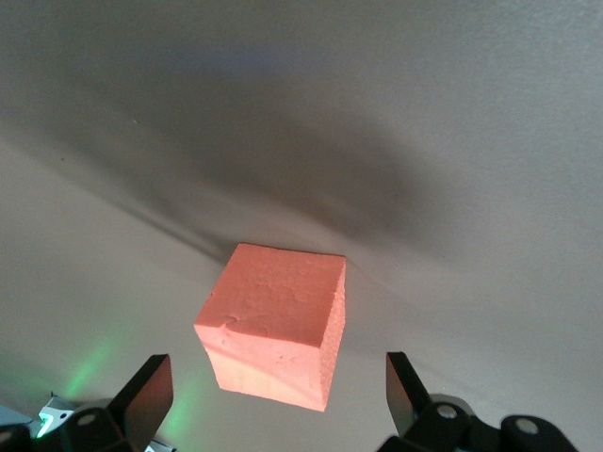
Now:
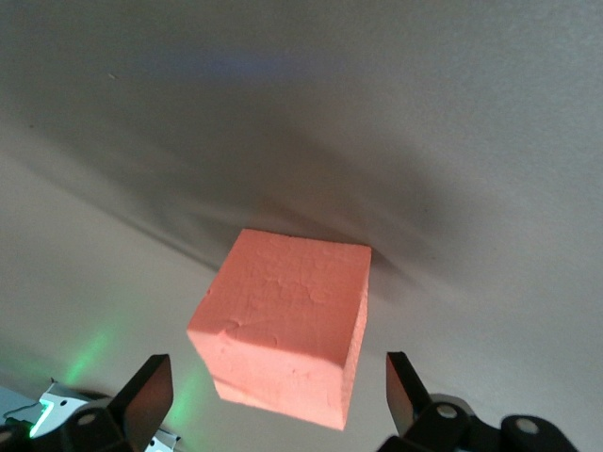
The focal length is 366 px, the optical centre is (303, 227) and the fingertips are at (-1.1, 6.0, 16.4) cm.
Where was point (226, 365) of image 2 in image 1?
[226, 355]
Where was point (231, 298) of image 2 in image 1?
[230, 299]
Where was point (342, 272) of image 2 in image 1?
[321, 277]
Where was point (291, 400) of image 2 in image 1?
[279, 385]
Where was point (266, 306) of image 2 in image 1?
[258, 305]
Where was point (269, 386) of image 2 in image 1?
[261, 373]
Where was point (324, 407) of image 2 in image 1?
[307, 390]
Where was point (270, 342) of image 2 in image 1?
[262, 332]
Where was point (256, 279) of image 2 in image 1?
[250, 283]
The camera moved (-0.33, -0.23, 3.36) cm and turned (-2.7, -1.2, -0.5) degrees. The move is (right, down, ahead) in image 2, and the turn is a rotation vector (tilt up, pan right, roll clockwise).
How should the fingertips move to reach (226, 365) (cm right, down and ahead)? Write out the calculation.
In image 1: (226, 355)
Lens distortion: small
With the camera's turn undone = (226, 355) rotated by (2.7, 1.2, 0.5) degrees = (234, 335)
Shift in y = 335 - 365 = -30 px
Pixels from centre = 335 - 227 = 108 px
Depth = (focal length * move down - pixels from centre * move ahead) / shift = (366 * (-0.23) - 108 * 3.36) / (-30) = (-84.18 - 362.88) / (-30) = -447.06 / (-30) = 14.9 cm
Right of the camera = (x - centre x) * depth / focal length = (226 - 303) * 14.9 / 366 = -3.1 cm
Down from the camera = (y - centre y) * depth / focal length = (365 - 227) * 14.9 / 366 = 5.6 cm
Offset = (right, down, depth) - fingertips = (-3.1, 5.6, 14.9) - (-1.1, 6.0, 16.4) = (-2.0, -0.4, -1.5) cm
Between the fingers? maybe
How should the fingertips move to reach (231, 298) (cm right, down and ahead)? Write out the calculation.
In image 1: (230, 299)
Lens distortion: small
With the camera's turn undone = (230, 299) rotated by (2.7, 1.2, 0.5) degrees = (238, 280)
Shift in y = 280 - 298 = -18 px
Pixels from centre = 280 - 227 = 53 px
Depth = (focal length * move down - pixels from centre * move ahead) / shift = (366 * (-0.23) - 53 * 3.36) / (-18) = (-84.18 - 178.08) / (-18) = -262.26 / (-18) = 14.6 cm
Right of the camera = (x - centre x) * depth / focal length = (231 - 303) * 14.6 / 366 = -2.9 cm
Down from the camera = (y - centre y) * depth / focal length = (298 - 227) * 14.6 / 366 = 2.8 cm
Offset = (right, down, depth) - fingertips = (-2.9, 2.8, 14.6) - (-1.1, 6.0, 16.4) = (-1.8, -3.2, -1.8) cm
Between the fingers? no
